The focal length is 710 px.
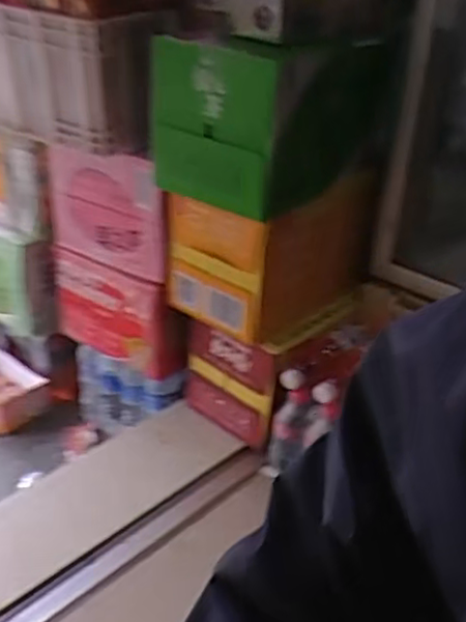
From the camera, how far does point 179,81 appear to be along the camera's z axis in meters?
0.931

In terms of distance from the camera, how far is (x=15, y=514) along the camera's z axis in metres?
1.024

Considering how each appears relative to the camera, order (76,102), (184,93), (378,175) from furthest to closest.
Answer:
(378,175)
(76,102)
(184,93)

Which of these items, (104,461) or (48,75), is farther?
(104,461)

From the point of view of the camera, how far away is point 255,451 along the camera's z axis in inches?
46.33

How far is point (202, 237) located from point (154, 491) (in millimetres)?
402

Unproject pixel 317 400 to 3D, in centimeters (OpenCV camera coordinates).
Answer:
(12.8, 13.6, 107.2)

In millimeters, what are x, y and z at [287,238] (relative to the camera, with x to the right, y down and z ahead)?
(83, -108, 1086)

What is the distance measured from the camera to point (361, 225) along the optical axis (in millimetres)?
1208

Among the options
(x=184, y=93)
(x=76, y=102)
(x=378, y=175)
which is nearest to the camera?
(x=184, y=93)

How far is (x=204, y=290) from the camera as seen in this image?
3.604ft

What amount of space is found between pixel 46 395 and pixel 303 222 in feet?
2.239

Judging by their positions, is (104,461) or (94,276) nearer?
(104,461)

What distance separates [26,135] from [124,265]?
0.832ft

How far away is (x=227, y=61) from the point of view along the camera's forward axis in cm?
92.2

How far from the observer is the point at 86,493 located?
1077mm

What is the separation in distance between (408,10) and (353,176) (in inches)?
9.87

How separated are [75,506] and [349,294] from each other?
57.2 cm

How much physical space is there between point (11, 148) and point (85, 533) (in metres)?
0.641

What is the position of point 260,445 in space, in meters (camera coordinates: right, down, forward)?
(0.045, 0.221, 1.164)

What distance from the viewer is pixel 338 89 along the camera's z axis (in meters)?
1.026

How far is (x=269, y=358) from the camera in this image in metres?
1.098

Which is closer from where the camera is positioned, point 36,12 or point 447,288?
point 36,12
